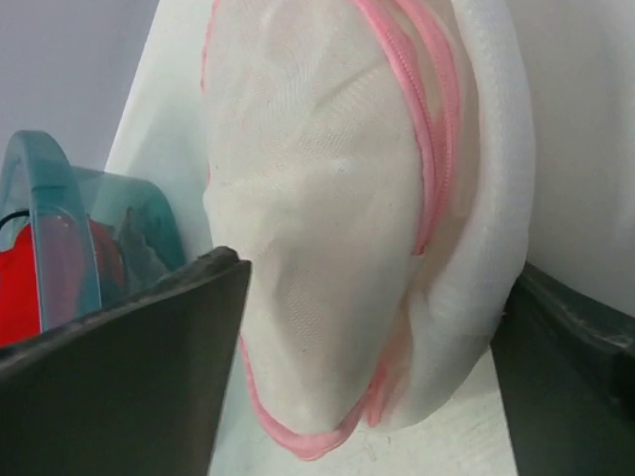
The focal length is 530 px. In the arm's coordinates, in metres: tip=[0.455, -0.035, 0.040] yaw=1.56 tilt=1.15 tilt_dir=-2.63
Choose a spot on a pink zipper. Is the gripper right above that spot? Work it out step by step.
Pink zipper: at (427, 137)
Spot straight below the gripper: (362, 259)
Error right in the picture ≈ 0.033 m
Error up in the picture ≈ 0.030 m
Picture right, in the arm's axes = (cos(yaw), sin(yaw)) = (cos(1.56), sin(1.56)) = (0.011, 1.000)
Picture up, in the arm's axes = (-sin(yaw), cos(yaw)) = (-1.000, 0.011)
Move = error right × picture right + error up × picture up = 0.033 × (0.011, 1.000) + 0.030 × (-1.000, 0.011) = (-0.030, 0.033) m
New position = tip + move = (0.455, -0.035) + (-0.030, 0.033) = (0.425, -0.002) m
Length of the move = √((-0.030)² + 0.033²) = 0.045 m
Lined up (within 0.02 m)? 0.045 ≥ 0.02, so no
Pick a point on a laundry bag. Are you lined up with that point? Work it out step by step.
Laundry bag: at (323, 209)
Spot straight below the gripper: (362, 259)
Error right in the picture ≈ 0.003 m
Error up in the picture ≈ 0.014 m
Picture right, in the arm's axes = (cos(yaw), sin(yaw)) = (cos(1.56), sin(1.56)) = (0.011, 1.000)
Picture up, in the arm's axes = (-sin(yaw), cos(yaw)) = (-1.000, 0.011)
Move = error right × picture right + error up × picture up = 0.003 × (0.011, 1.000) + 0.014 × (-1.000, 0.011) = (-0.014, 0.003) m
New position = tip + move = (0.455, -0.035) + (-0.014, 0.003) = (0.441, -0.032) m
Length of the move = √((-0.014)² + 0.003²) = 0.014 m
Lined up (within 0.02 m)? 0.014 < 0.02, so yes
